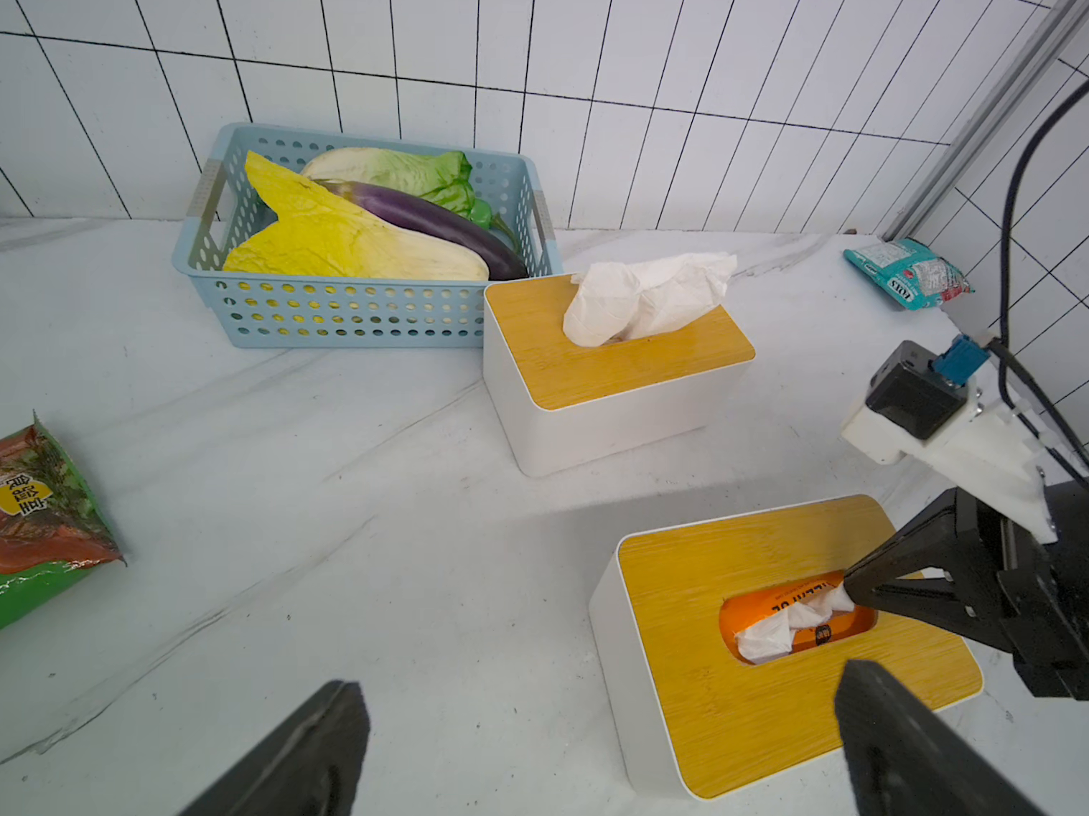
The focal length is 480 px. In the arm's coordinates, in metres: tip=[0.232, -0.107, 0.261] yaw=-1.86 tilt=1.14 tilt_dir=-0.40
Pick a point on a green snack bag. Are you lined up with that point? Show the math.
Green snack bag: at (1, 517)
Going straight down, the gripper lands at: (475, 779)
Offset right in the picture: about -0.286 m
Offset up in the picture: about 0.113 m
Picture right, in the arm's axes = (cos(yaw), sin(yaw)) = (cos(-1.86), sin(-1.86)) = (-0.285, -0.958)
Picture up, in the arm's axes = (-sin(yaw), cos(yaw)) = (0.958, -0.285)
Move = offset right * picture right + offset up * picture up = -0.286 * (-0.285, -0.958) + 0.113 * (0.958, -0.285) = (0.190, 0.242) m
Target = tip + move = (0.232, -0.107) + (0.190, 0.242) = (0.422, 0.135) m
Length of the move = sqrt(0.190^2 + 0.242^2) = 0.308 m
Lined up (within 0.02 m)? 0.308 >= 0.02, so no
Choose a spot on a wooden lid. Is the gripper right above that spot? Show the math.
Wooden lid: at (571, 374)
Going straight down, the gripper lands at: (475, 779)
Offset right in the picture: about 0.036 m
Offset up in the picture: about 0.226 m
Picture right, in the arm's axes = (cos(yaw), sin(yaw)) = (cos(-1.86), sin(-1.86)) = (-0.285, -0.958)
Picture up, in the arm's axes = (-sin(yaw), cos(yaw)) = (0.958, -0.285)
Move = offset right * picture right + offset up * picture up = 0.036 * (-0.285, -0.958) + 0.226 * (0.958, -0.285) = (0.206, -0.099) m
Target = tip + move = (0.232, -0.107) + (0.206, -0.099) = (0.438, -0.206) m
Length of the move = sqrt(0.206^2 + (-0.099)^2) = 0.229 m
Lined up (within 0.02 m)? 0.229 >= 0.02, so no
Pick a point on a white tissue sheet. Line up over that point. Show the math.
White tissue sheet: at (643, 299)
Going straight down, the gripper lands at: (475, 779)
Offset right in the picture: about 0.079 m
Offset up in the picture: about 0.264 m
Picture right, in the arm's axes = (cos(yaw), sin(yaw)) = (cos(-1.86), sin(-1.86)) = (-0.285, -0.958)
Picture up, in the arm's axes = (-sin(yaw), cos(yaw)) = (0.958, -0.285)
Move = offset right * picture right + offset up * picture up = 0.079 * (-0.285, -0.958) + 0.264 * (0.958, -0.285) = (0.230, -0.151) m
Target = tip + move = (0.232, -0.107) + (0.230, -0.151) = (0.462, -0.258) m
Length of the move = sqrt(0.230^2 + (-0.151)^2) = 0.275 m
Already lined up (within 0.02 m)? 0.275 >= 0.02, so no
